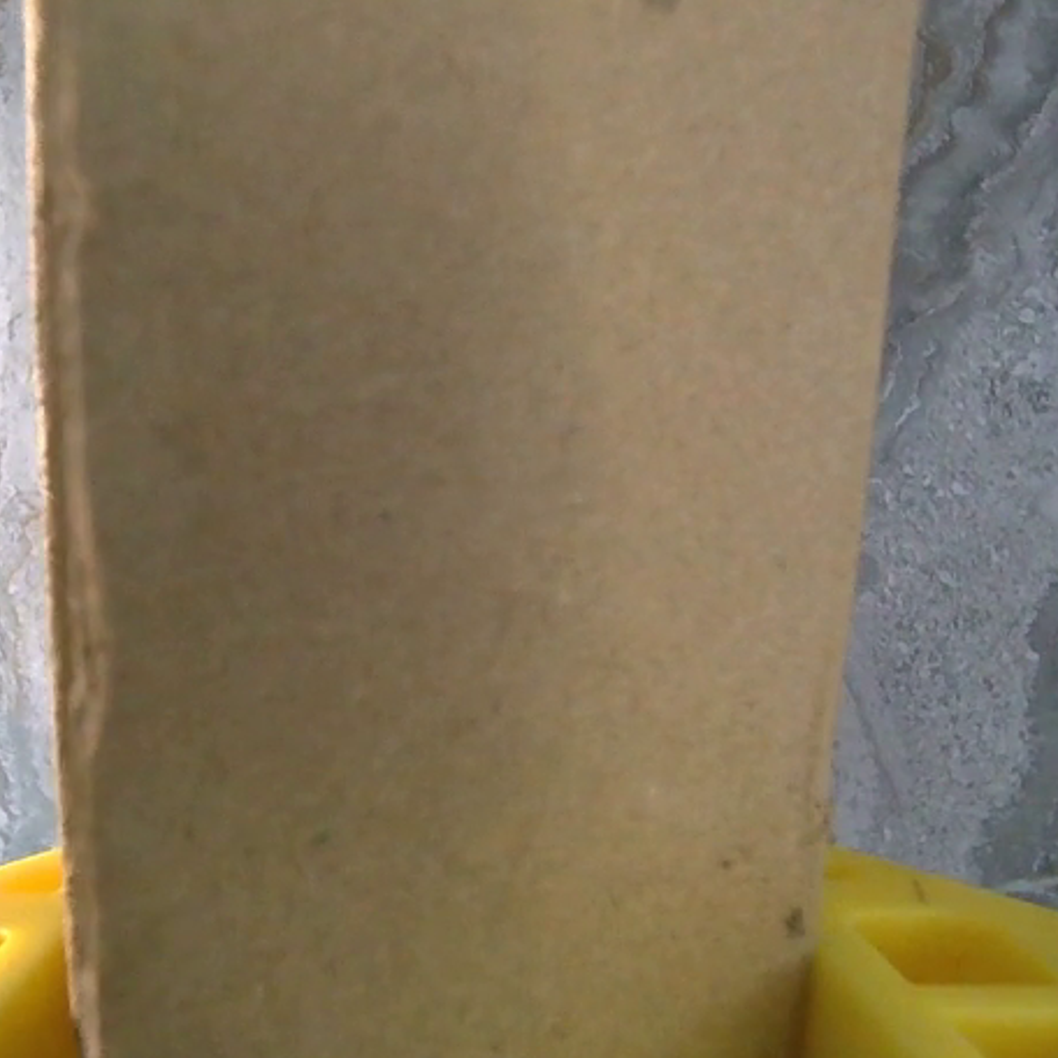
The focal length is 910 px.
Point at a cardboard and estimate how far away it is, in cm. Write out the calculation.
Pixel: (465, 284)
Opposite edges: (54, 526), (857, 526)
Apparent size = 857 - 54 = 803 px
Physical size ≈ 5.2 cm
Distance = focal length · physical size / apparent size = 910 · 5.2 / 803 = 5.9 cm
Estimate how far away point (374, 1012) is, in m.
0.061
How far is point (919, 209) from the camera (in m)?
0.223
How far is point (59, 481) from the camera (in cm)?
5.3
